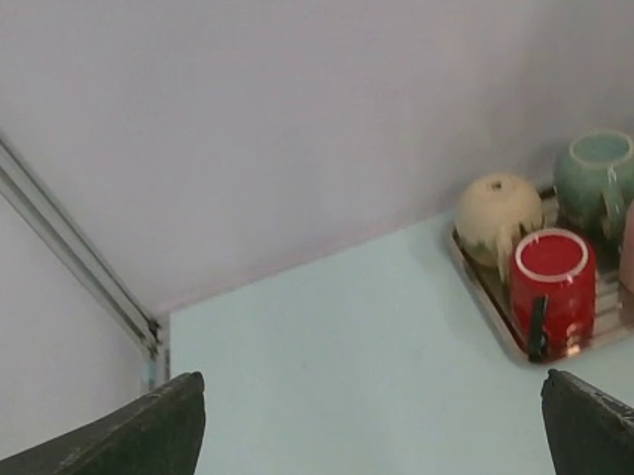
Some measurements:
[request] Suppose the photo fades out column by column, beginning on the left. Is the red mug gone before the middle of the picture?
[reply] No
[request] A hand reaching in from which edge of the photo is more likely to knock the tray seen at (624, 311), left or right?
[reply] Right
